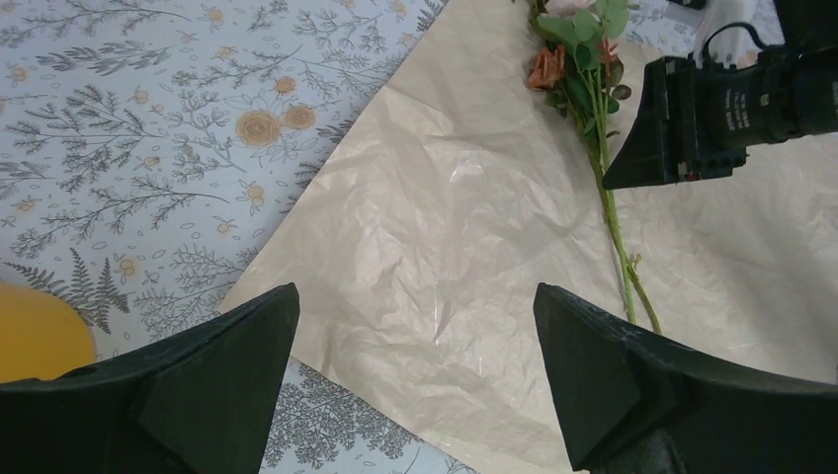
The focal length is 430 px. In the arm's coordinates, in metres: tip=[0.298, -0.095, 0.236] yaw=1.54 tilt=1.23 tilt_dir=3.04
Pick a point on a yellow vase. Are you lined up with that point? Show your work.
Yellow vase: pixel (47, 346)
Where the gripper would land if lowered straight down: (366, 354)
Offset right in the picture: about -0.204 m
Offset up in the picture: about -0.004 m
Picture right, in the arm's axes = (cos(yaw), sin(yaw)) = (cos(1.54), sin(1.54)) = (0.031, 1.000)
Picture up, in the arm's axes = (-sin(yaw), cos(yaw)) = (-1.000, 0.031)
Move = offset right * picture right + offset up * picture up = -0.204 * (0.031, 1.000) + (-0.004) * (-1.000, 0.031) = (-0.002, -0.204) m
Goal = tip + move = (0.298, -0.095) + (-0.002, -0.204) = (0.296, -0.299) m
Distance to move = sqrt((-0.002)^2 + (-0.204)^2) = 0.204 m
Lined up (within 0.02 m)? 0.204 >= 0.02, so no
